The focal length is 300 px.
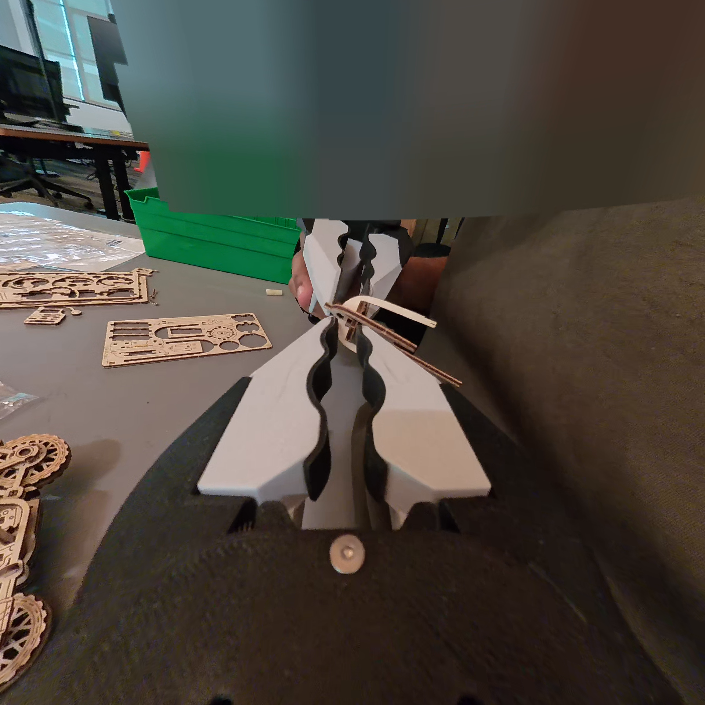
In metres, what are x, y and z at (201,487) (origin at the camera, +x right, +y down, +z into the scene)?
(-0.033, 0.029, 0.064)

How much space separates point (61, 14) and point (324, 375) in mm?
8882

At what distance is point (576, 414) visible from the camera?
0.16 metres

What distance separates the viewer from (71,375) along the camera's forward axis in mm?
269

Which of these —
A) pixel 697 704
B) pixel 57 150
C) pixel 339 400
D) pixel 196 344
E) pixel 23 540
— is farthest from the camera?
pixel 57 150

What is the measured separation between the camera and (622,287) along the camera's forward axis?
0.15 metres

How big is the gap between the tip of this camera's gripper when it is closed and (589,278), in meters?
0.14

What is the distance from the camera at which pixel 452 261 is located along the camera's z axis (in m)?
0.30

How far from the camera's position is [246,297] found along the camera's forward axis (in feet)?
1.54

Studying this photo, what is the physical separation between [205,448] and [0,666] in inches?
6.20

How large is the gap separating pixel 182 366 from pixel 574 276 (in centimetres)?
34.4

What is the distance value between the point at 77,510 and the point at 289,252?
424 mm

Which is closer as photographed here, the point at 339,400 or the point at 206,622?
the point at 206,622

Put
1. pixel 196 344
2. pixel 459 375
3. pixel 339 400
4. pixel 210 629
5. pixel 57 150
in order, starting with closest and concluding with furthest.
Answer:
pixel 210 629 → pixel 459 375 → pixel 339 400 → pixel 196 344 → pixel 57 150

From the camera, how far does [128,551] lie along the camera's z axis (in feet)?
0.18

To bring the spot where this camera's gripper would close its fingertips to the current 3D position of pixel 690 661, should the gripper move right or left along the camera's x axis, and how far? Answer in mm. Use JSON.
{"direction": "right", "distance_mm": 122}

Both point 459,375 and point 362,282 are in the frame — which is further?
point 459,375

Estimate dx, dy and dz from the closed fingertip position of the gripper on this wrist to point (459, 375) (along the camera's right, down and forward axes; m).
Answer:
(0.092, 0.034, 0.102)

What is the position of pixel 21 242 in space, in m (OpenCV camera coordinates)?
(-0.526, -0.175, 0.470)

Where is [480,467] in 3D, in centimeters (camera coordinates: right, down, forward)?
(3.0, 2.7, 6.9)

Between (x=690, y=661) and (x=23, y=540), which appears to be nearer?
(x=690, y=661)

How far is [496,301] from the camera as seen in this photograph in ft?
0.75

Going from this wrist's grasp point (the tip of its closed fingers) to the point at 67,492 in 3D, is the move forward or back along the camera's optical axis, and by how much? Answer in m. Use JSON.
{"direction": "forward", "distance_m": 0.038}

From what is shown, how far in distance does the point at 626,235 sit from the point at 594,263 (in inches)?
0.71

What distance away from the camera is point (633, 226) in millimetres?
152

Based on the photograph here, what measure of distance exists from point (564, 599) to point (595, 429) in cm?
13.7

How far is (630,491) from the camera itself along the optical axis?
130mm
